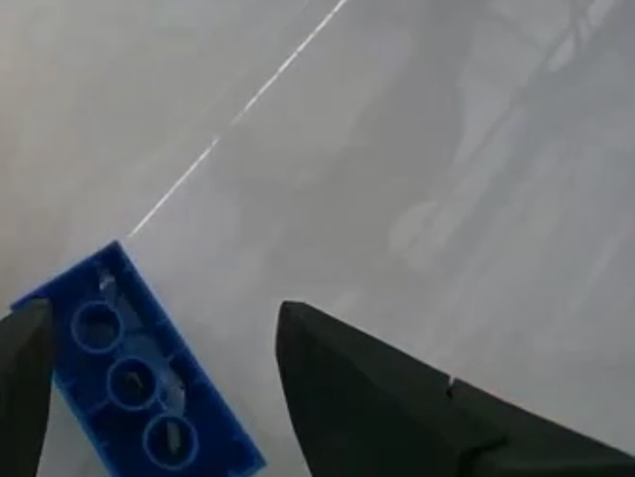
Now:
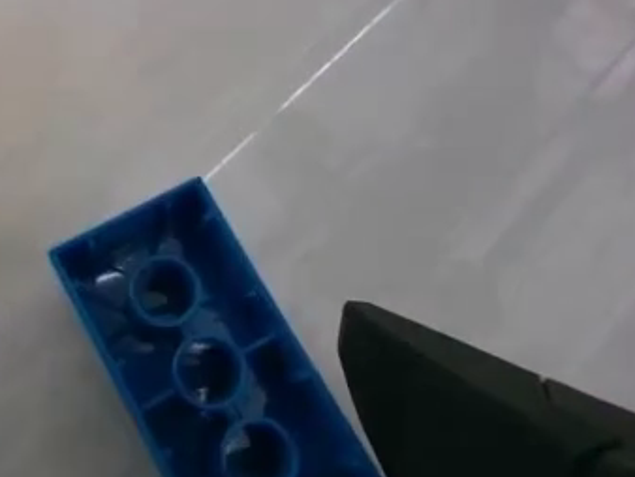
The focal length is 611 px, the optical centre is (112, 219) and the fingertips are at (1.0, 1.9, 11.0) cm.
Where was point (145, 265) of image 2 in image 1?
[82, 309]
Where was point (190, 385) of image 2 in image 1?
[119, 395]
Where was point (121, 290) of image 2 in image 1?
[66, 328]
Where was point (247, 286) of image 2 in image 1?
[156, 318]
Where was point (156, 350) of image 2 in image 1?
[95, 370]
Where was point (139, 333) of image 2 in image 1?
[84, 358]
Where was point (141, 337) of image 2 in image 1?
[85, 361]
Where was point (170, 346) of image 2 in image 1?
[104, 367]
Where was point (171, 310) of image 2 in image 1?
[107, 339]
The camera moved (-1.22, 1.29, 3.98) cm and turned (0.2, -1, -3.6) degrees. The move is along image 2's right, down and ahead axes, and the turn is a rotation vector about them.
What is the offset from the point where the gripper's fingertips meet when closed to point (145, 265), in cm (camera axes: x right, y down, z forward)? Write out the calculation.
Match in image 1: (82, 309)
Lens distortion: small
With the camera's turn undone = (82, 309) rotated by (-0.2, 1, 3.6) degrees = (87, 309)
Parallax in x = 87 - 145 = -58 px
Pixels from centre = 87 - 112 = -25 px
Depth = (focal length × move right - pixels from centre × move ahead) / parallax = (611 × (-1.22) - (-25) × 3.98) / (-58) = (-745.42 - (-99.5)) / (-58) = -645.92 / (-58) = 11.1 cm
Right of the camera = (x - centre x) × depth / focal length = (145 - 112) × 11.1 / 611 = 0.6 cm
Down from the camera = (y - centre y) × depth / focal length = (265 - 219) × 11.1 / 611 = 0.8 cm
From the fingertips = (right, down, depth) - fingertips = (0.6, 0.8, 11.1) - (1.0, 1.9, 11.0) = (-0.4, -1.1, 0.1) cm
Between the fingers? maybe
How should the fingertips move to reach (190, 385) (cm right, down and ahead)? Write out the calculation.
Match in image 1: (119, 395)
Lens distortion: small
With the camera's turn undone = (119, 395) rotated by (-0.2, 1, 3.6) degrees = (119, 398)
Parallax in x = 119 - 190 = -71 px
Pixels from centre = 119 - 112 = 7 px
Depth = (focal length × move right - pixels from centre × move ahead) / parallax = (611 × (-1.22) - 7 × 3.98) / (-71) = (-745.42 - 27.86) / (-71) = -773.28 / (-71) = 10.9 cm
Right of the camera = (x - centre x) × depth / focal length = (190 - 112) × 10.9 / 611 = 1.4 cm
Down from the camera = (y - centre y) × depth / focal length = (385 - 219) × 10.9 / 611 = 3.0 cm
From the fingertips = (right, down, depth) - fingertips = (1.4, 3.0, 10.9) - (1.0, 1.9, 11.0) = (0.4, 1.1, -0.1) cm
Between the fingers? yes
